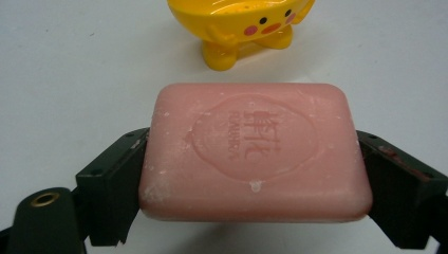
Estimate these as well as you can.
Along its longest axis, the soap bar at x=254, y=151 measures 7 centimetres.
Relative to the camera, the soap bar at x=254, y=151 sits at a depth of 8 centimetres.
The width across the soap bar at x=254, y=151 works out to 5 centimetres.
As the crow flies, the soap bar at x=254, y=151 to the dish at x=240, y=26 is 11 centimetres.
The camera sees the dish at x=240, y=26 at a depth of 16 centimetres.
